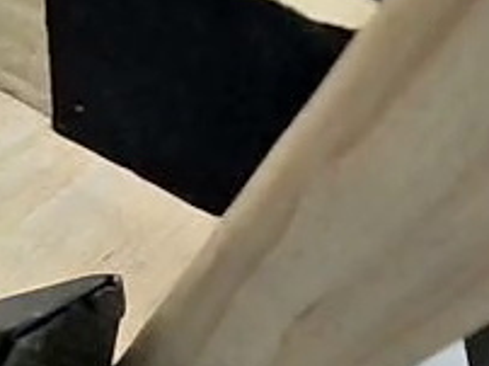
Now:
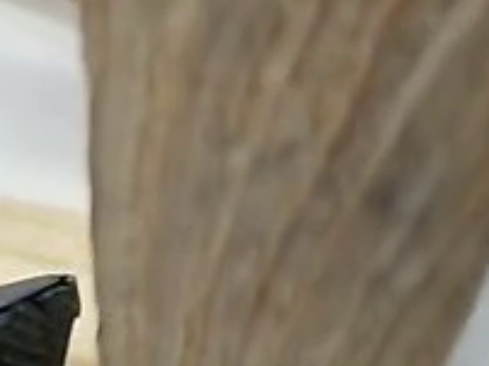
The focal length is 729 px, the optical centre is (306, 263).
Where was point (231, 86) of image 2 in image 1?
moved
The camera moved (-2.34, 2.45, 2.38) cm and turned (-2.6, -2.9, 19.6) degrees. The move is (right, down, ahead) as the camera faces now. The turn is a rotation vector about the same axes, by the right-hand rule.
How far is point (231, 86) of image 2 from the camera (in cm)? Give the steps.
In image 1: it moved, so can't triangulate
Depth by eye ≈ 6.1 cm
